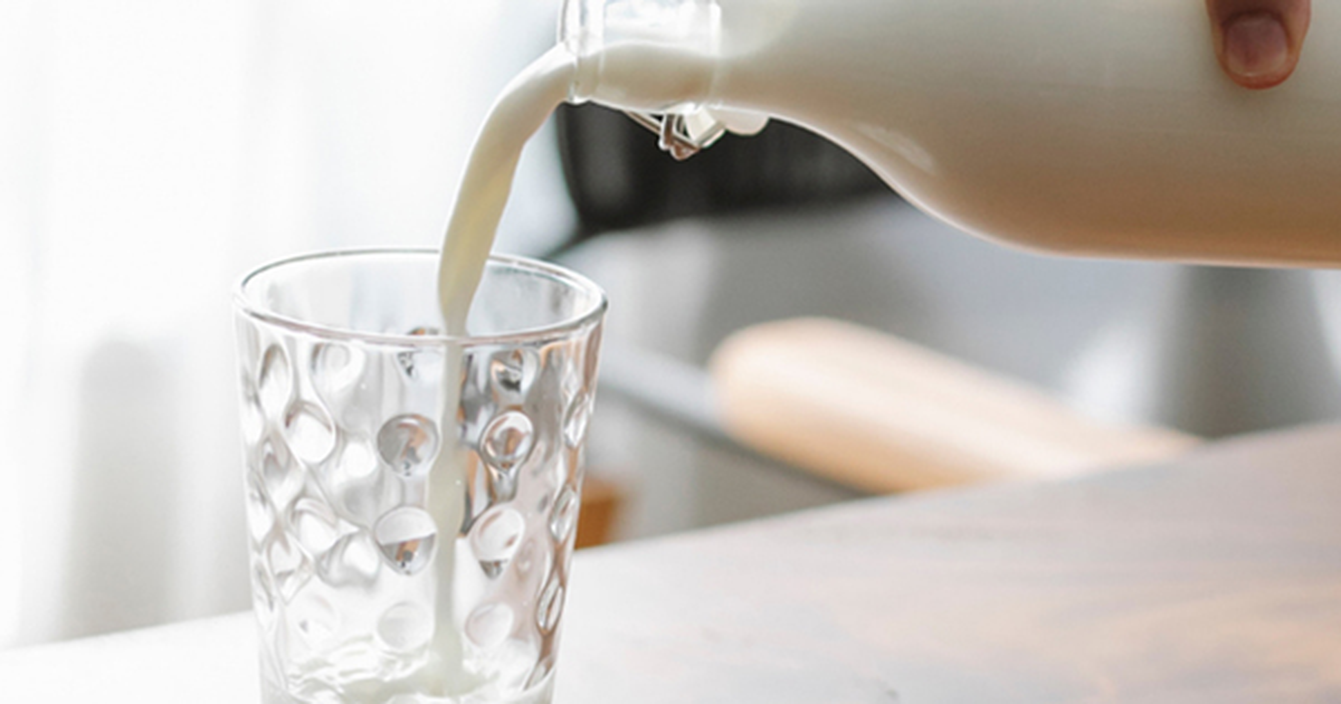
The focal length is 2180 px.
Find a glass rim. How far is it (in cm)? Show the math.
Location: (439, 338)
Edge pixels: (233, 298), (604, 307)
Apparent size = √((604 − 233)² + (307 − 298)²) = 371 px
True size ≈ 8.3 cm
Distance from the camera = focal length × true size ÷ apparent size = 2180 × 8.3 ÷ 371 = 48.8 cm
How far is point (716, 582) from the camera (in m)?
0.572
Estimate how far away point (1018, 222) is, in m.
0.507
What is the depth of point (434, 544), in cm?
48.6
